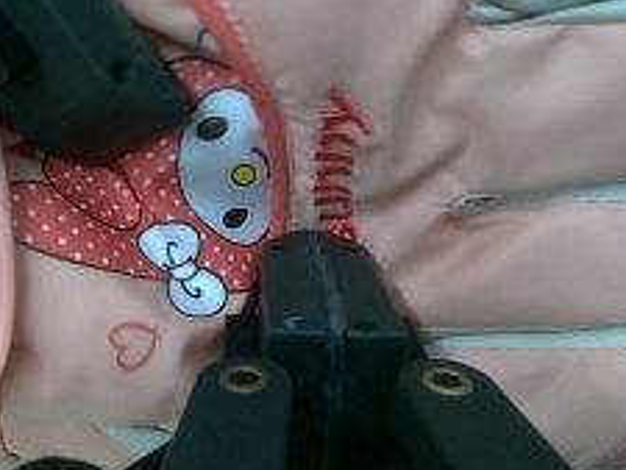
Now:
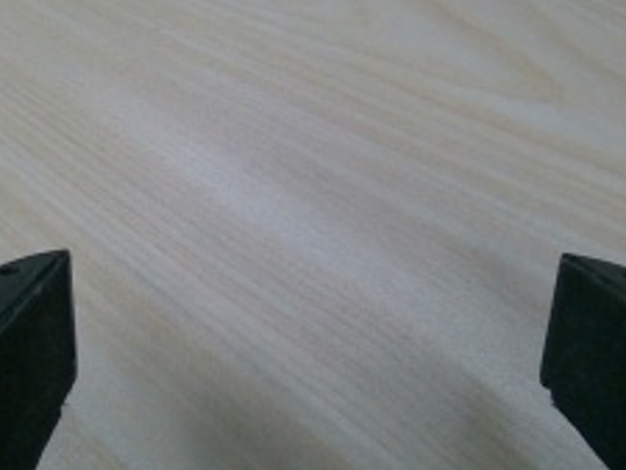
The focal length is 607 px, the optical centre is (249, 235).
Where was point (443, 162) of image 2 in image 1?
out of view
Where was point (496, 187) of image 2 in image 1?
out of view
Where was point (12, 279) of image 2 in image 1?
on the gripper
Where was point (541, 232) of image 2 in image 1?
out of view
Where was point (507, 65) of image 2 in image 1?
out of view
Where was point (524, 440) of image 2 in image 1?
out of view
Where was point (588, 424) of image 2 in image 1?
on the gripper
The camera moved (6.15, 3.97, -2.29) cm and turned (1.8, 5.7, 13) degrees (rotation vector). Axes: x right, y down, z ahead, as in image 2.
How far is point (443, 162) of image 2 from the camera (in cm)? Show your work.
In image 1: out of view, so can't triangulate
Estimated depth ≈ 14.5 cm
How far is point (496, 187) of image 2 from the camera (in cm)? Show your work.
In image 1: out of view, so can't triangulate
Estimated depth ≈ 14.0 cm
